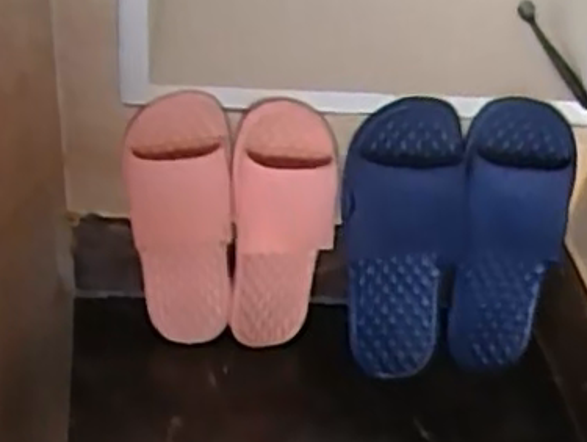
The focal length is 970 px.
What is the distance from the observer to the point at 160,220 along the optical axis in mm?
956

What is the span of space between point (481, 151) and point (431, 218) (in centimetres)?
7.9

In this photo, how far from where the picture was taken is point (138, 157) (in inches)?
36.02

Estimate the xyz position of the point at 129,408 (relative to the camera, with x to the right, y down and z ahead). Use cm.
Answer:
(-16.2, 18.4, 94.3)

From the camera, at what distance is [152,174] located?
0.918m

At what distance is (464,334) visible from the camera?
1008mm

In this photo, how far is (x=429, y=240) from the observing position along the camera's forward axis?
916 millimetres

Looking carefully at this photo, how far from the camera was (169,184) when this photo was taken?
928 millimetres

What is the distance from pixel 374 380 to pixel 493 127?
0.903 feet

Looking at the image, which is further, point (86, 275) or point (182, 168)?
point (86, 275)

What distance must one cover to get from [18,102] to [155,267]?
204 mm

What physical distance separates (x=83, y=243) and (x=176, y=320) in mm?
124

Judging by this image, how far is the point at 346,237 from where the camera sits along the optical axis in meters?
0.927

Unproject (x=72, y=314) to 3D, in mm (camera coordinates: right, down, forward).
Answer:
(-234, 99, 1010)

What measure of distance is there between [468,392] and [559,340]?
0.102 meters

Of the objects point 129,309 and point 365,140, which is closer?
point 365,140

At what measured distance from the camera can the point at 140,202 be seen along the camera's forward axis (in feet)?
3.128

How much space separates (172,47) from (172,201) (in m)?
0.314

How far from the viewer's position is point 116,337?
990 millimetres

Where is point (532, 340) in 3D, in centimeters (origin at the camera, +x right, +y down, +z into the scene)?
(23.9, 12.0, 99.7)

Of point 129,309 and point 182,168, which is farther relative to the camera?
point 129,309
